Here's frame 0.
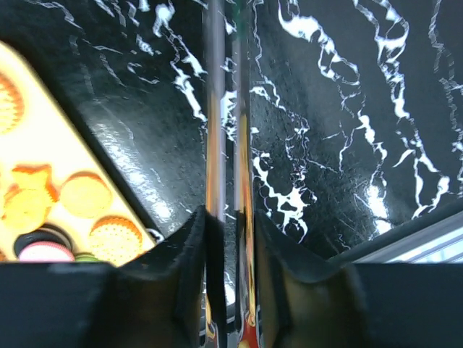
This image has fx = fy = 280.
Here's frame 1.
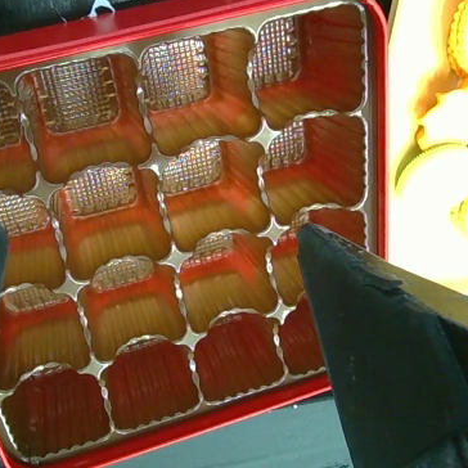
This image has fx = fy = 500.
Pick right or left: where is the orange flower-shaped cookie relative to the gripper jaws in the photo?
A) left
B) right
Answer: B)
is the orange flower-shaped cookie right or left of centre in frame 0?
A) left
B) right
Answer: A)
